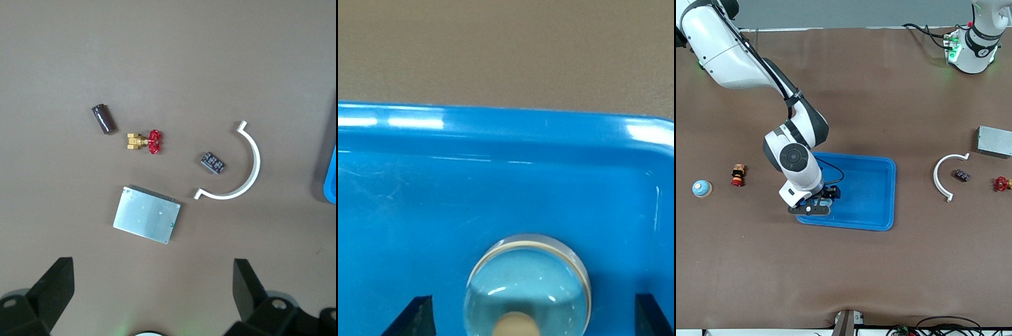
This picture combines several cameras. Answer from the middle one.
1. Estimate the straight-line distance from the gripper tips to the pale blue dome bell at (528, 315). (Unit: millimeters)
20 mm.
